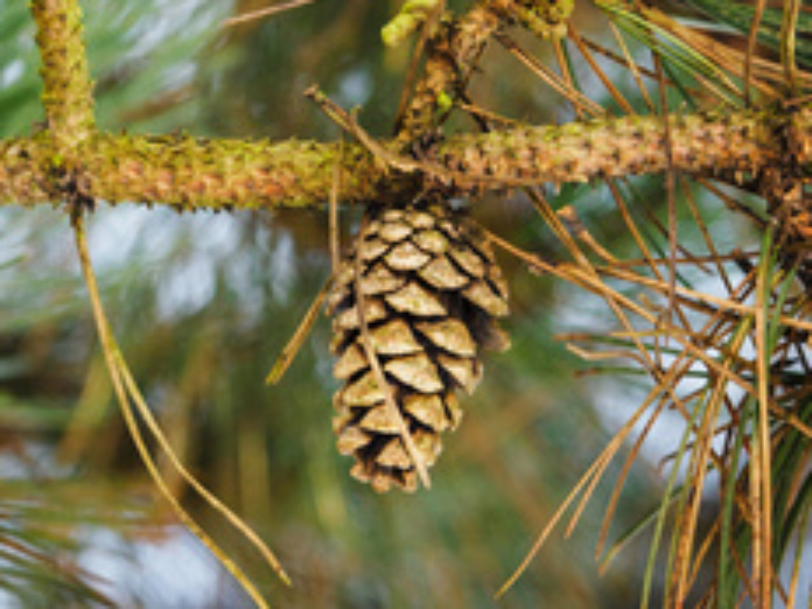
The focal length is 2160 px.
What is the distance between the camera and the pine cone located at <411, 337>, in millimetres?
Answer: 427 mm
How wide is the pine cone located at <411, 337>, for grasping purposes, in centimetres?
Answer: 3 cm
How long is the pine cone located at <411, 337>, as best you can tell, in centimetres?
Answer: 6 cm
